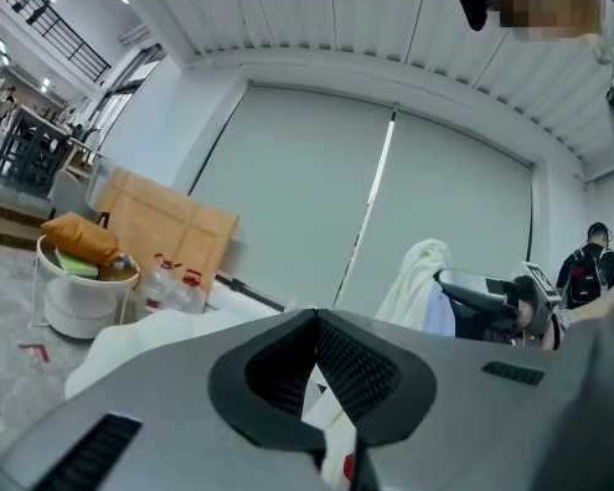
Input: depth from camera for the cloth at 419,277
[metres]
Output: 0.18 meters
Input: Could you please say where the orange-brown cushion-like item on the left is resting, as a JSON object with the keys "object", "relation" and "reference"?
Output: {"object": "orange-brown cushion-like item", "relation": "on", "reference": "round white side table"}
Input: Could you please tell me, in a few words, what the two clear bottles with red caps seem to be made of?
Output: Clear plastic
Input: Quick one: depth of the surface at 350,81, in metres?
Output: 1.51 meters
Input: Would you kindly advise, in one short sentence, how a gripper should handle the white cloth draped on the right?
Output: Pinch a loose fold of the cloth gently and lift it slowly so it doesn't snag on the equipment beside it.
